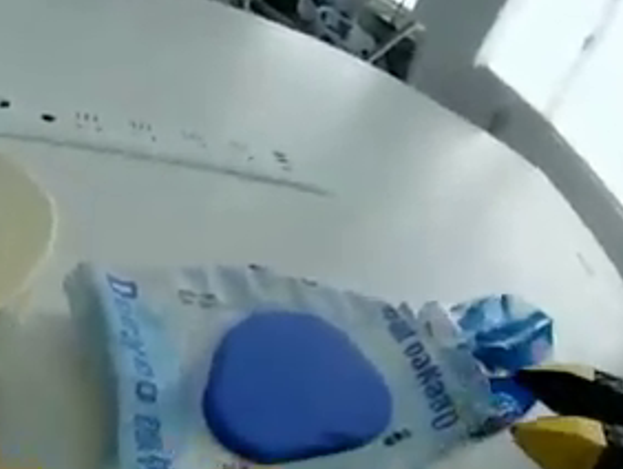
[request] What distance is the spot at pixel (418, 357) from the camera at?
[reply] About 26 cm
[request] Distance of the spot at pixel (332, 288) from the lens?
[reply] About 27 cm
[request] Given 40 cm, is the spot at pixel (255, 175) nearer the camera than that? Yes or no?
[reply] Yes
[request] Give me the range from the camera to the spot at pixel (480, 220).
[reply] About 46 cm
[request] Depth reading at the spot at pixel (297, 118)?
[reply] About 41 cm
